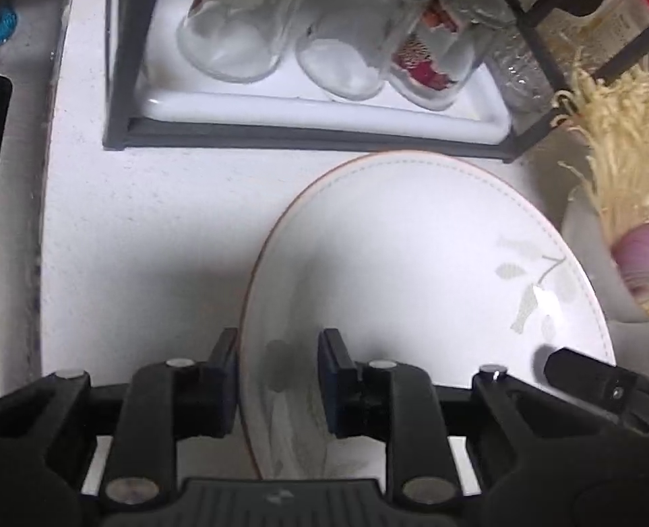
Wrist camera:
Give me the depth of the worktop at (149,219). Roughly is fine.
That's 23 cm.
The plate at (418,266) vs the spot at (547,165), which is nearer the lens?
The plate at (418,266) is in front.
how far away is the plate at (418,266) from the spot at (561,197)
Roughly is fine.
Just about 25 cm.
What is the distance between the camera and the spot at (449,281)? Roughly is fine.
I'd estimate 21 cm.
